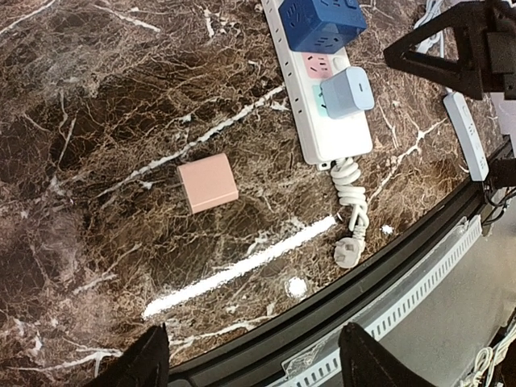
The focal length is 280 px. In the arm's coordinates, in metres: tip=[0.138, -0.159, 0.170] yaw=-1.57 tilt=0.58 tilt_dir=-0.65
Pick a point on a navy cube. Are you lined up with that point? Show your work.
Navy cube: pixel (319, 26)
Spot straight below the gripper: (191, 260)
Offset right in the image ≈ 0.096 m
Offset up in the image ≈ 0.203 m
Image right, in the arm's axes = (cos(yaw), sin(yaw)) = (cos(-1.57), sin(-1.57)) = (0.001, -1.000)
Image up, in the arm's axes = (-sin(yaw), cos(yaw)) = (1.000, 0.001)
Move = offset right * image right + offset up * image up = 0.096 * (0.001, -1.000) + 0.203 * (1.000, 0.001) = (0.203, -0.096) m
Goal = tip + move = (0.138, -0.159) + (0.203, -0.096) = (0.341, -0.255) m
Length of the move = sqrt(0.203^2 + (-0.096)^2) = 0.225 m
Lined up (within 0.02 m)? 0.225 >= 0.02, so no
